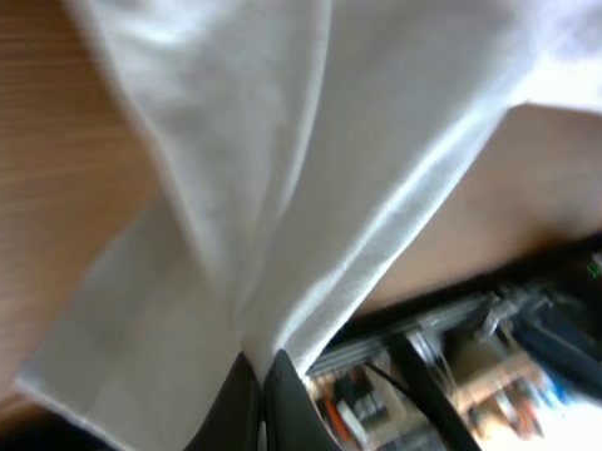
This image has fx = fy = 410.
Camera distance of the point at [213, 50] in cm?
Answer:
12.3 cm
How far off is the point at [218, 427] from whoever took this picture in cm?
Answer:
6.0 cm
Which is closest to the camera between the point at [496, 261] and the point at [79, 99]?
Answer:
The point at [79, 99]
